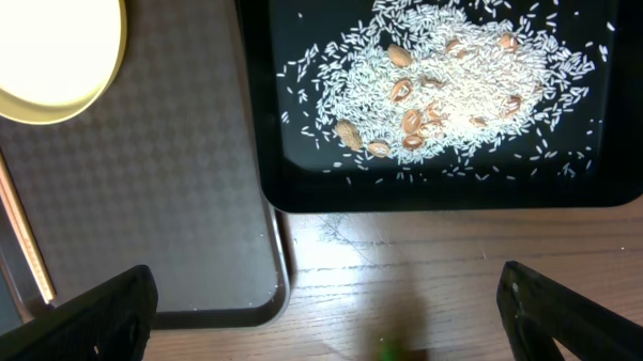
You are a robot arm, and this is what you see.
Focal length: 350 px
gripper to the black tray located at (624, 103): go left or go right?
right

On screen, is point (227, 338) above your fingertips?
no

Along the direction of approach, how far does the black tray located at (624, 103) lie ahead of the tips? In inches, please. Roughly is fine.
7 inches

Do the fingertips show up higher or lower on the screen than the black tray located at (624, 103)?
lower

